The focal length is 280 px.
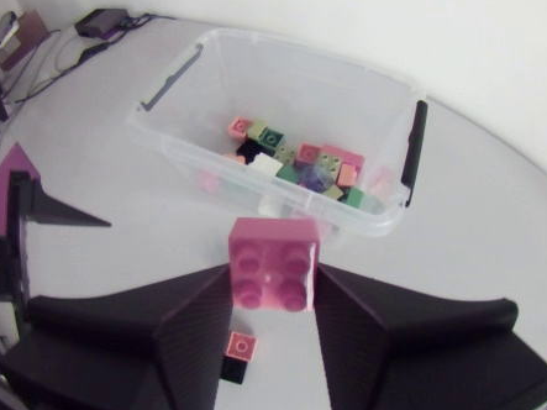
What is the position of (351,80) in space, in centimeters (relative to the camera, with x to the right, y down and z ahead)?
(9.0, -14.4, 29.5)

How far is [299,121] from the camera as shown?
389mm

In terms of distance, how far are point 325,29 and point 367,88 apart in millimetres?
301

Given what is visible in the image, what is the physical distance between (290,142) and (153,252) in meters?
0.27

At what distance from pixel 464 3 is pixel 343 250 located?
44.1cm

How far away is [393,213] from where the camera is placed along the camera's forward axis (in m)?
0.20

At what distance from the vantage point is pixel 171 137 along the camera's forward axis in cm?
23.8

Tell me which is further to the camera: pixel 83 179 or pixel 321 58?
pixel 83 179

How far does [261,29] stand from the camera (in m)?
0.57

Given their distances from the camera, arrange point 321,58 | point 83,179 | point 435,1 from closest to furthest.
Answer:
point 321,58
point 435,1
point 83,179

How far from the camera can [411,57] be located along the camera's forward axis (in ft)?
1.43

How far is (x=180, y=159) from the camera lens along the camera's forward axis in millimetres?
243

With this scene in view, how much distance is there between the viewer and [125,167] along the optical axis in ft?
1.46

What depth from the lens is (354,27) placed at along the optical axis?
0.45 metres

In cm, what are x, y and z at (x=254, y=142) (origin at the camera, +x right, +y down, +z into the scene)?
(-2.8, -9.4, 41.7)

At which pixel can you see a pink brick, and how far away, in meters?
[275,262], 0.095 meters

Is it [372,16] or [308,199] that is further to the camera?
[372,16]

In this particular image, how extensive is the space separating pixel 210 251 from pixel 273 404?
0.22 m
